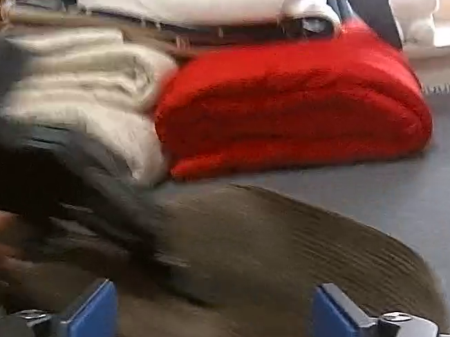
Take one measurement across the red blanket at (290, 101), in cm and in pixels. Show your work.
Actual span: about 26.1 cm
Edges: (285, 43), (297, 165)
Span in the image = sqrt((297 - 285)^2 + (165 - 43)^2) = 123 px
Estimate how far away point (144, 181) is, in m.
1.15
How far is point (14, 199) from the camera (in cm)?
25.2
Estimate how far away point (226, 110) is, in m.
1.07
